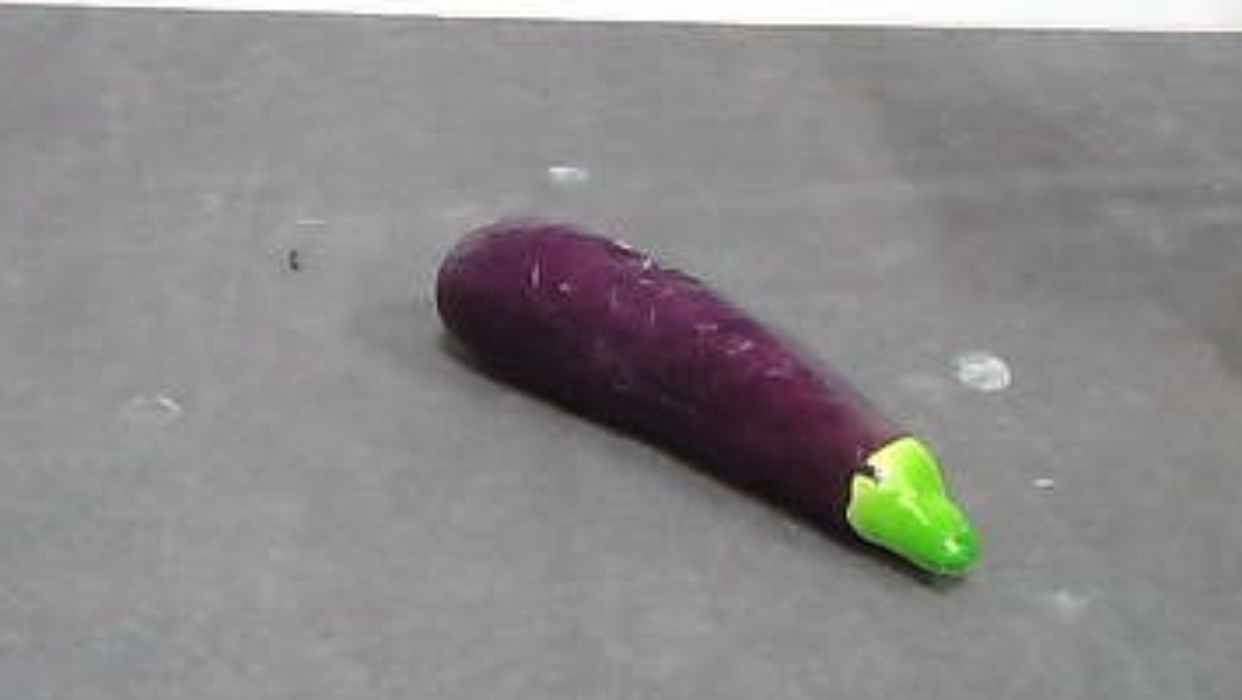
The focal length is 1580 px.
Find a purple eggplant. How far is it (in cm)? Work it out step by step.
Pixel: (687, 372)
Edges: (685, 461), (753, 315)
Span in pixels = √((753 − 685)² + (461 − 315)²) = 161 px
Real span ≈ 4.0 cm
Distance from the camera = focal length × real span ÷ span in pixels = 1580 × 4.0 ÷ 161 = 39.3 cm
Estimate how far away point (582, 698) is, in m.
0.326
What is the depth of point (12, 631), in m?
0.338
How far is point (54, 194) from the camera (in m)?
0.535
